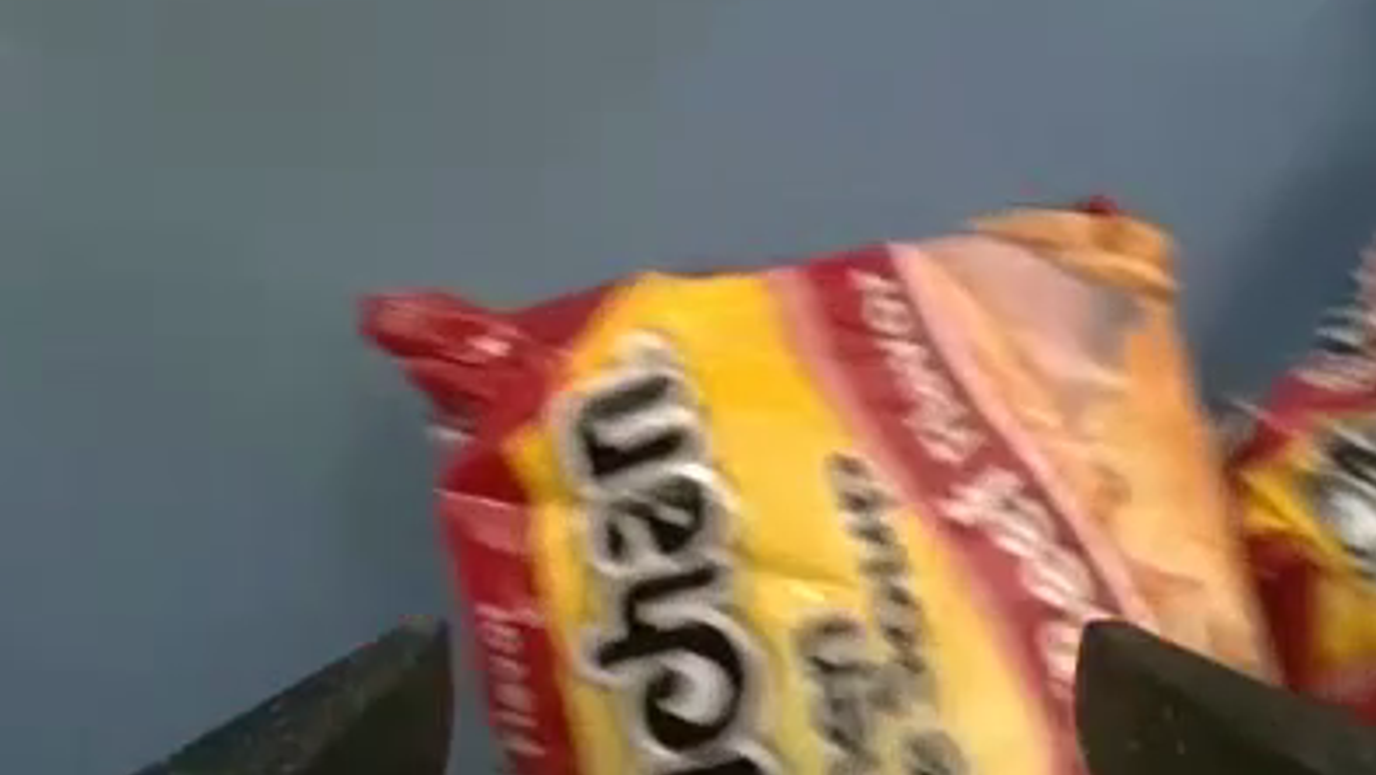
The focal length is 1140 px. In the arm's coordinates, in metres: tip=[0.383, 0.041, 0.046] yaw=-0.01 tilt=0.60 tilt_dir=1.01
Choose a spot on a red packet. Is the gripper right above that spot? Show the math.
Red packet: pixel (832, 672)
Going straight down, the gripper lands at: (761, 667)
Gap right in the picture ≈ 0.008 m
Gap up in the picture ≈ 0.000 m
Picture right, in the arm's axes = (cos(yaw), sin(yaw)) = (cos(-0.01), sin(-0.01)) = (1.000, -0.010)
Picture up, in the arm's axes = (-sin(yaw), cos(yaw)) = (0.010, 1.000)
Move = gap right * picture right + gap up * picture up = 0.008 * (1.000, -0.010) + 0.000 * (0.010, 1.000) = (0.008, 0.000) m
Target = tip + move = (0.383, 0.041) + (0.008, 0.000) = (0.391, 0.041) m
Length of the move = sqrt(0.008^2 + 0.000^2) = 0.008 m
Lined up (within 0.02 m)? 0.008 < 0.02, so yes
